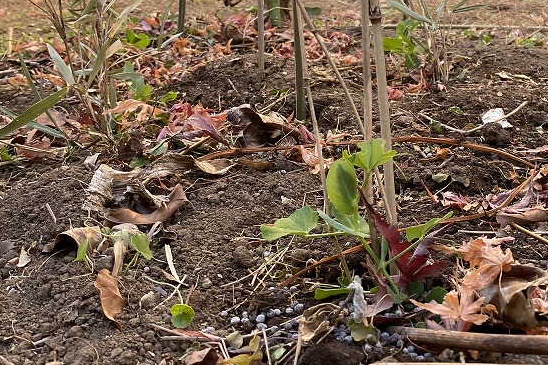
### Which of the two, pixel (416, 290) or pixel (71, 137), is further from the camera?
pixel (71, 137)

### Distance between pixel (119, 329) and the small plant sprout located at (370, 233) please
Roughly 7.3 inches.

### Quick one: depth of the small plant sprout located at (370, 233)?
Maybe 26.9 inches.

### what is distance of pixel (246, 300) to the camera
Somewhere near 27.9 inches.

### Between pixel (71, 137) and pixel (416, 290), how far is it?
About 18.6 inches apart.

### How far away from the viewer does pixel (119, 329) sit?
It's about 26.5 inches away.

